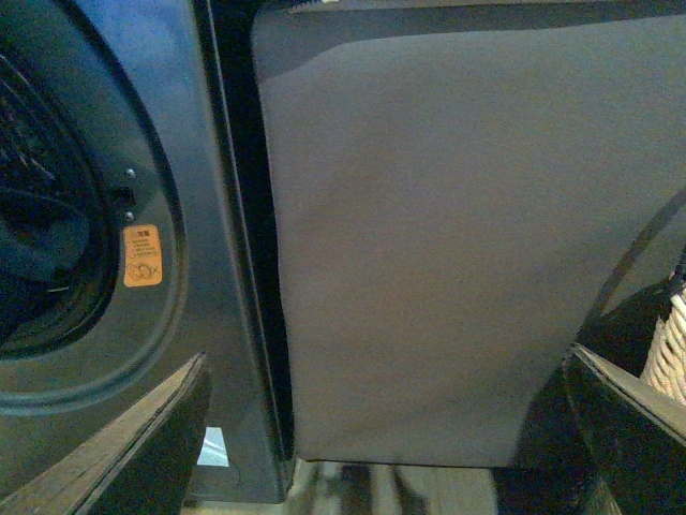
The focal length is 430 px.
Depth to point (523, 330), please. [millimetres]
410 mm.
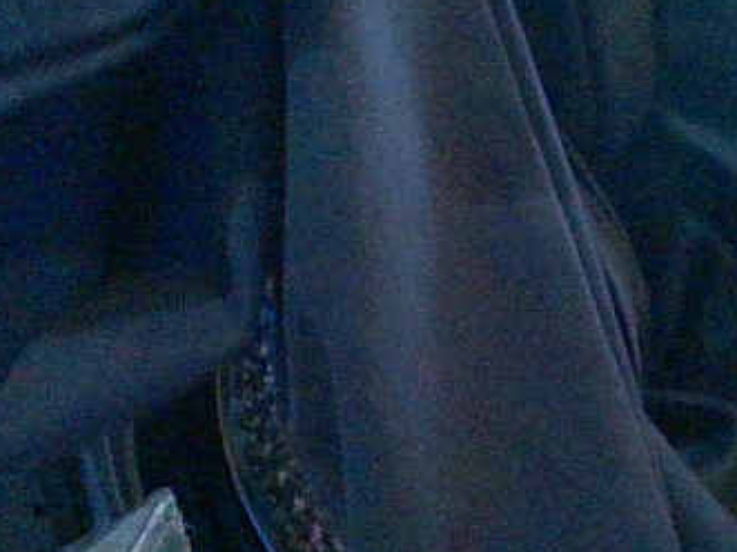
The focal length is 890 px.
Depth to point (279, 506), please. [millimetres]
655 mm.
